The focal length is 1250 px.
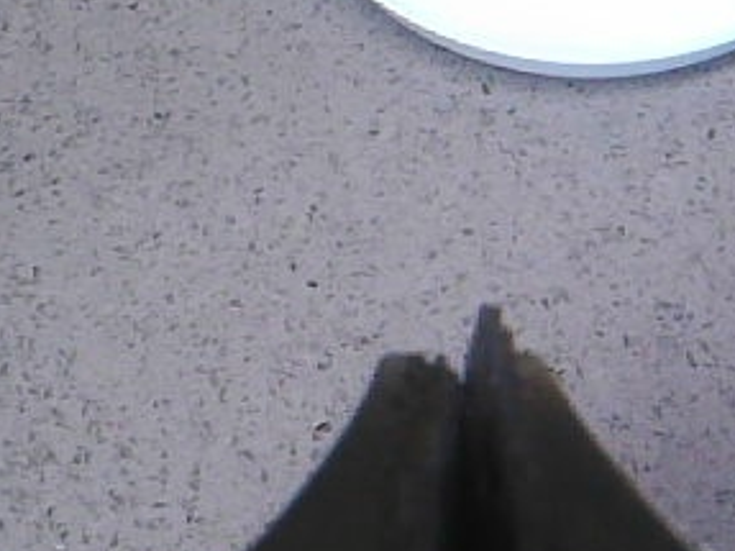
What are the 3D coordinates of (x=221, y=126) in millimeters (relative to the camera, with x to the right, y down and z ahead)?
(-40, -41, 344)

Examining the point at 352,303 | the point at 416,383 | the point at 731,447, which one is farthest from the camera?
the point at 352,303

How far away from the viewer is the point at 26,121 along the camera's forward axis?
35.3 cm

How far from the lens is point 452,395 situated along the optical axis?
115mm

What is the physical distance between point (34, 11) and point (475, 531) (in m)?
0.30

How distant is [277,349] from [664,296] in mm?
96

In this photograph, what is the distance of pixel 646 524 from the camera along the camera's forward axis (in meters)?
0.09

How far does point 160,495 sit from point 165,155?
93mm

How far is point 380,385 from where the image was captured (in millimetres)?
115

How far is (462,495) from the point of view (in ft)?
0.35

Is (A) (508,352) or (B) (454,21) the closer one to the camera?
(A) (508,352)

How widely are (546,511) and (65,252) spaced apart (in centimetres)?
26.1

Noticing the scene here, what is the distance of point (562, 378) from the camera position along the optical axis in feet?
0.98

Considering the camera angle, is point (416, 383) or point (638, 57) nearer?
point (416, 383)

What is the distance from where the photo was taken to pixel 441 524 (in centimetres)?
9.3

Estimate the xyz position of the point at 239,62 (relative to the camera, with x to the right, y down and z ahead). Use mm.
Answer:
(-36, -60, 353)

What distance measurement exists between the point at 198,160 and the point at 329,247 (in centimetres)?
4.6

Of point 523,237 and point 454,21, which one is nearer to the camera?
point 523,237

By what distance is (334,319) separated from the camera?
0.32 metres

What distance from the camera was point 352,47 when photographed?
35.1 cm

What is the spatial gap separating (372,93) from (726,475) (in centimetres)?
13.7

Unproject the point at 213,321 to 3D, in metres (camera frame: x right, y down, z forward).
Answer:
(-0.038, 0.011, 0.319)

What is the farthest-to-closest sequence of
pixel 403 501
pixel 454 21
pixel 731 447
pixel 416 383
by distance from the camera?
pixel 454 21, pixel 731 447, pixel 416 383, pixel 403 501
